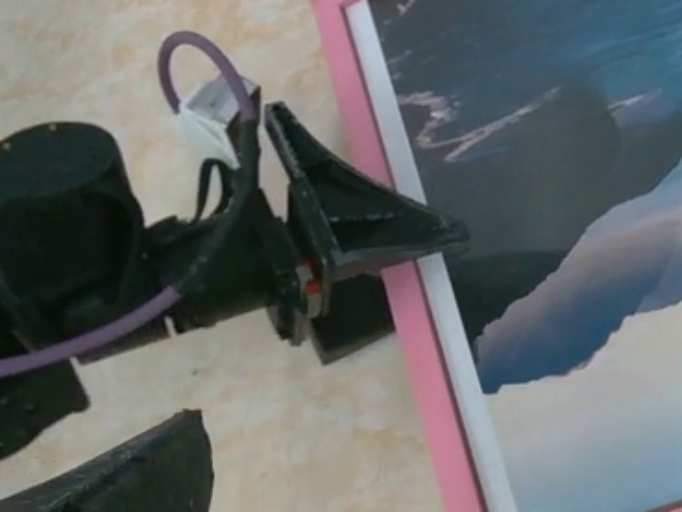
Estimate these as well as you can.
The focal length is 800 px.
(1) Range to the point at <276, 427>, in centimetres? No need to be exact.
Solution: 54 centimetres or so.
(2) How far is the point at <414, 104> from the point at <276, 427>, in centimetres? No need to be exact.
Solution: Somewhere around 24 centimetres.
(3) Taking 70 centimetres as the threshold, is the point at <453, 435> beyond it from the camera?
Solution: No
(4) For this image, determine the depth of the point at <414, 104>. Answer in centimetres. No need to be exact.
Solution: 56 centimetres.
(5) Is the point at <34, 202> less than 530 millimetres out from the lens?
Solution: Yes
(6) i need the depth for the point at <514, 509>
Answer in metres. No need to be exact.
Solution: Depth: 0.44 metres.
